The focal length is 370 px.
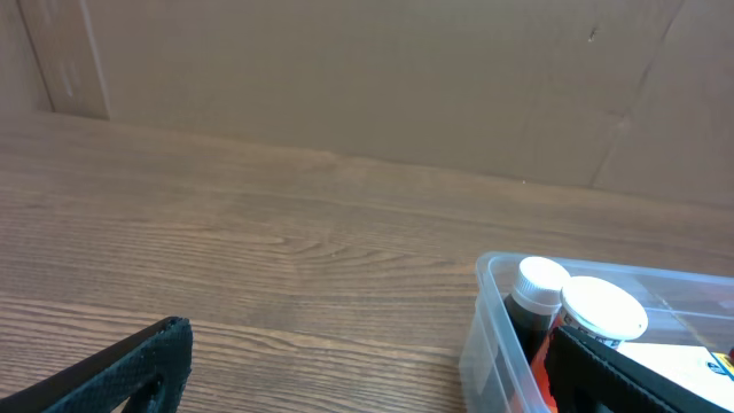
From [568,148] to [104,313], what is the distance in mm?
640

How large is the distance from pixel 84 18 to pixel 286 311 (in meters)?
0.543

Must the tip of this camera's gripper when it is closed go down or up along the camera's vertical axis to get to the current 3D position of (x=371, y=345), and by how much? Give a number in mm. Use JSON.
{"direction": "down", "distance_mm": 76}

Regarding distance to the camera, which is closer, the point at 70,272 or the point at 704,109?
the point at 70,272

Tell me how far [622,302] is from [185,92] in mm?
618

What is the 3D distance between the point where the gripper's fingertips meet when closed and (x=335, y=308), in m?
0.237

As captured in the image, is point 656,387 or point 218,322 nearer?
point 656,387

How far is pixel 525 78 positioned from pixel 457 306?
1.243 feet

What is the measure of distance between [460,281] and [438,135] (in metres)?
0.292

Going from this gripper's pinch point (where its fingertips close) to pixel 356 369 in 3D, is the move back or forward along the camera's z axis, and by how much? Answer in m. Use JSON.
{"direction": "forward", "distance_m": 0.179}

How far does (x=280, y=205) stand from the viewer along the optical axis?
45.6cm

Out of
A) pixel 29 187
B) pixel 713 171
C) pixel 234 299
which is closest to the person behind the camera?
pixel 234 299

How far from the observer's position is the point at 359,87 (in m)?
0.565

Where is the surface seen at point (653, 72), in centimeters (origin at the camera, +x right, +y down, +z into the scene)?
(41.5, -19.6, 53.7)

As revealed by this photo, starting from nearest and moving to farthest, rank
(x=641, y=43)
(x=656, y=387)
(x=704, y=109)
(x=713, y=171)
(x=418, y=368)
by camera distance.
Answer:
1. (x=656, y=387)
2. (x=418, y=368)
3. (x=641, y=43)
4. (x=704, y=109)
5. (x=713, y=171)

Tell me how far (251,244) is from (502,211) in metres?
0.338

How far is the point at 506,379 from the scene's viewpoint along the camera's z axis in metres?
0.185

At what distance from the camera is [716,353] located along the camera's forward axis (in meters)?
0.292

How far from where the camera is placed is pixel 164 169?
49.7 centimetres

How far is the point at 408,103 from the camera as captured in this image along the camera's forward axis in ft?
1.886

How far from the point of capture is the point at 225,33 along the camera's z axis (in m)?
0.534

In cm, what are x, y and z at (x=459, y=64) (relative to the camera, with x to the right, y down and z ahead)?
(13.2, -20.8, 54.2)

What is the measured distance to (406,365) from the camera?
284 millimetres

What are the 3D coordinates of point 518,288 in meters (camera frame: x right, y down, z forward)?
(0.088, 0.047, 0.217)

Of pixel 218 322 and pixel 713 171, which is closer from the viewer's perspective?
pixel 218 322

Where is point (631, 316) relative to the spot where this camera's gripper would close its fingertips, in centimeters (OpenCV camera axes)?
(11.2, 1.2, 6.0)

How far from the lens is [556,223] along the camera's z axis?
514 mm
